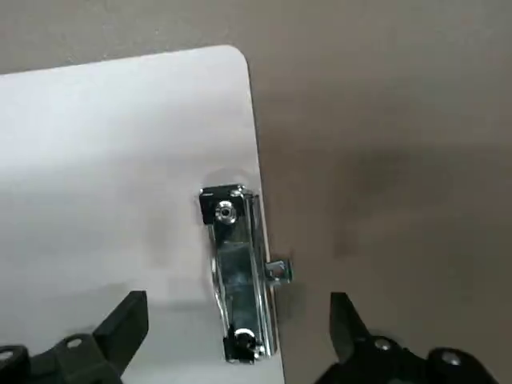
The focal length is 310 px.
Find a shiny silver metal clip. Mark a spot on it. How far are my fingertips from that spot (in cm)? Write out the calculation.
Where the fingertips would meet: pixel (240, 297), depth ≈ 15.6 cm
Shiny silver metal clip: pixel (238, 272), depth ≈ 15.4 cm
Ahead = object depth - fingertip depth = 15.4 - 15.6 = -0.2 cm
Right of the fingertips ≈ -0.1 cm
Down from the fingertips ≈ -1.3 cm
Total distance = √(ahead² + right² + down²) = √((-0.2)² + (-0.1)² + (-1.3)²) = 1.3 cm
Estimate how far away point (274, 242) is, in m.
0.158
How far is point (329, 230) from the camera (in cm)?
15.6
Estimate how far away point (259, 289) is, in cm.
15.7
